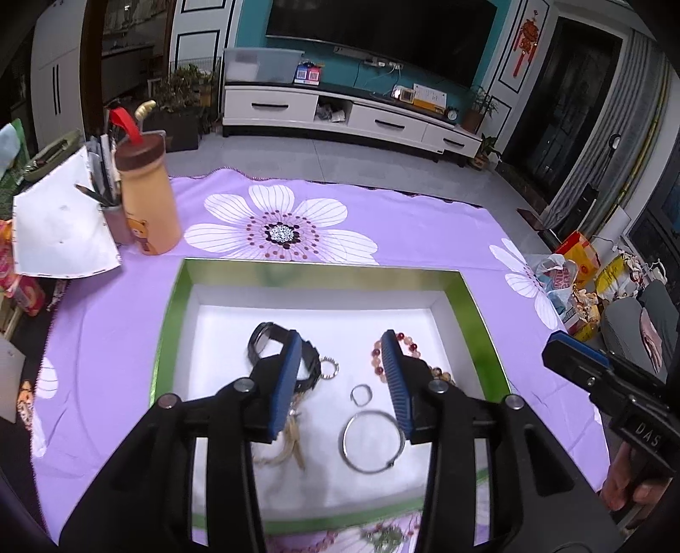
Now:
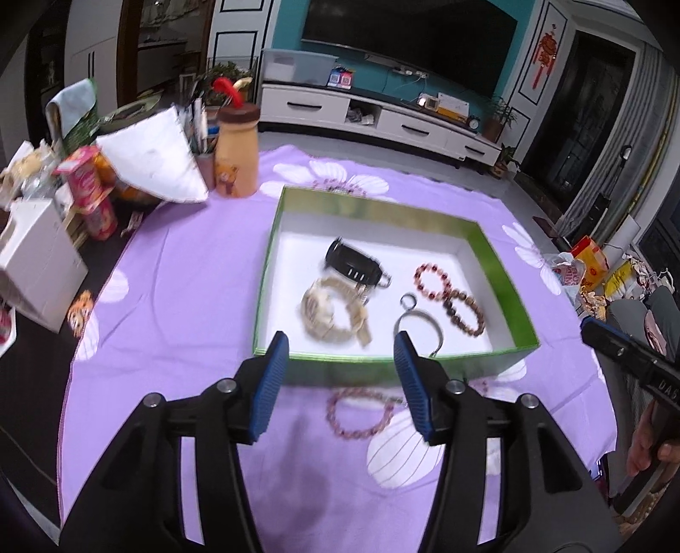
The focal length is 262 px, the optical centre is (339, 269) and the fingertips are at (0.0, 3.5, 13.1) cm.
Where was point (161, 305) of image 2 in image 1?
[85, 406]
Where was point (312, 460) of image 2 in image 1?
out of view
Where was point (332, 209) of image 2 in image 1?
[258, 279]
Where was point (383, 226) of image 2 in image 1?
[332, 289]
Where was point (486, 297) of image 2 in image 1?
[464, 365]
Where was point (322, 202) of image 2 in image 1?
[244, 273]
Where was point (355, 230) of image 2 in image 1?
[290, 300]
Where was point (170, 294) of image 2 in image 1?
[91, 395]
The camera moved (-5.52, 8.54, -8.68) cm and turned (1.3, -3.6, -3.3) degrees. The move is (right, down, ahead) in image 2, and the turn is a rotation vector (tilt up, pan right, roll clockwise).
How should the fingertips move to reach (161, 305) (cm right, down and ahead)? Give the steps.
Match in image 1: (85, 406)
Lens distortion: too large to triangulate
Depth ≈ 23.0 cm
Right of the camera ≈ -19.0 cm
Down from the camera ≈ 3.8 cm
From the fingertips = (right, down, depth) - fingertips = (-19.0, 3.8, 23.0) - (0.0, 3.5, 13.1) = (-19.0, 0.3, 9.9) cm
Between the fingers? no
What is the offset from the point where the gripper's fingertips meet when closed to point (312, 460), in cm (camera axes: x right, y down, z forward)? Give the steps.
Match in image 1: out of view, so can't triangulate
Depth ≈ 17.3 cm
Right of the camera ≈ -2.3 cm
Down from the camera ≈ 15.8 cm
From the fingertips = (right, down, depth) - fingertips = (-2.3, 15.8, 17.3) - (0.0, 3.5, 13.1) = (-2.3, 12.3, 4.2) cm
Between the fingers? no
